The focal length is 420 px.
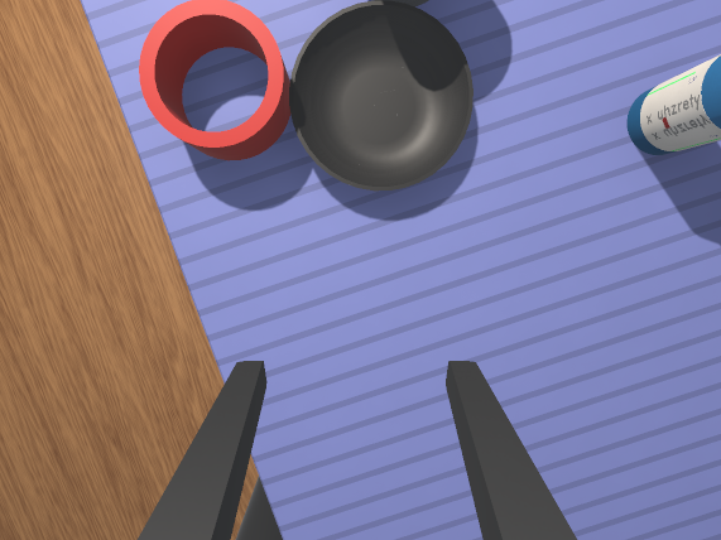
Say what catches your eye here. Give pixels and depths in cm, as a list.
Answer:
- bowl [380, 95]: 32.9 cm
- bottle [697, 105]: 27.6 cm

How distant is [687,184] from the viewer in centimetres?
34.7

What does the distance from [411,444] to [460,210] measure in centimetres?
20.1

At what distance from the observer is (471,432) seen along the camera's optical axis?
0.316ft

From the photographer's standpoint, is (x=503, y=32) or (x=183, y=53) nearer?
(x=183, y=53)

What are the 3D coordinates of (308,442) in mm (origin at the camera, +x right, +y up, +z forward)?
(-44, -146, 351)

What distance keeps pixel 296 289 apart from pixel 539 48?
27.0cm

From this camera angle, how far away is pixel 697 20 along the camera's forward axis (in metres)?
0.338

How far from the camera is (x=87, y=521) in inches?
50.53

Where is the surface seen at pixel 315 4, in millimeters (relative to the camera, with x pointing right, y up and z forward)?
(-35, 204, 326)

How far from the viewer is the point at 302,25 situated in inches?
12.85

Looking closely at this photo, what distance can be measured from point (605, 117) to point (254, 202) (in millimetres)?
288

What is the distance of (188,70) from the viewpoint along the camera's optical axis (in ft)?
1.065

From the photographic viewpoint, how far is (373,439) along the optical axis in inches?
13.90

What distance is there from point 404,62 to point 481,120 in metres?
0.075

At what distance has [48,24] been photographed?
117.3cm
